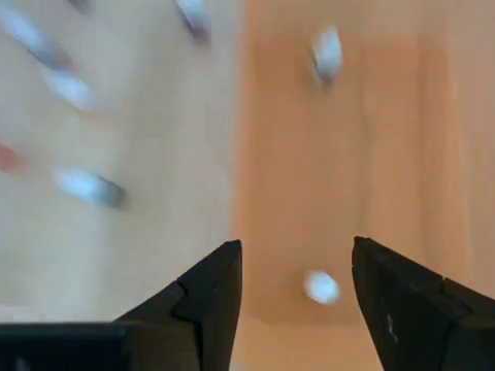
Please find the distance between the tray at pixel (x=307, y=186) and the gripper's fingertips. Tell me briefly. That's about 14.9 cm.
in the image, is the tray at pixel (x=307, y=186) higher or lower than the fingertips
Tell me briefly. The tray at pixel (x=307, y=186) is higher in the image.
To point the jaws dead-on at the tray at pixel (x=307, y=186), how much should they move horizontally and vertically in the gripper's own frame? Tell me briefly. It's 2.3 cm to the right and 3.0 cm down.
